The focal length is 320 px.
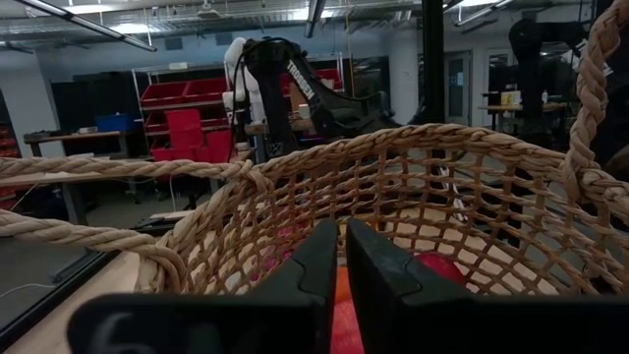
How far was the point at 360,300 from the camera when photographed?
3.49 inches

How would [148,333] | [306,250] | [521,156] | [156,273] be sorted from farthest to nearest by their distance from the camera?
[521,156] > [156,273] > [306,250] > [148,333]

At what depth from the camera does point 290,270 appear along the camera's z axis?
0.222 feet

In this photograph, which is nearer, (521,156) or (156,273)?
(156,273)

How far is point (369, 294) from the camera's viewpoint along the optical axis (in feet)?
0.263

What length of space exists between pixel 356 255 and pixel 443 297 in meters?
0.034

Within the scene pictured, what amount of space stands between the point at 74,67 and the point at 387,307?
596.2 centimetres

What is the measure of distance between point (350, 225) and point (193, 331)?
2.71 inches

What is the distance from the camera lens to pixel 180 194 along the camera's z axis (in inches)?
146.84

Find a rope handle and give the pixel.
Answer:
(89,236)

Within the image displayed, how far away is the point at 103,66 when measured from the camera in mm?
4630

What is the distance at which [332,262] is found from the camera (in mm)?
73

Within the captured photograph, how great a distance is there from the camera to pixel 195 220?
0.141 m

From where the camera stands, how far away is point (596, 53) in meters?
0.141

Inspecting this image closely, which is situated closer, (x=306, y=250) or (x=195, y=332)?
(x=195, y=332)

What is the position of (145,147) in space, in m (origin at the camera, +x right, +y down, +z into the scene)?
(-2.072, -0.392, 3.833)

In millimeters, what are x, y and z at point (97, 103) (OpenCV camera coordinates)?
(-3025, -1043, 4348)

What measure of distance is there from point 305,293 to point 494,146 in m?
0.192
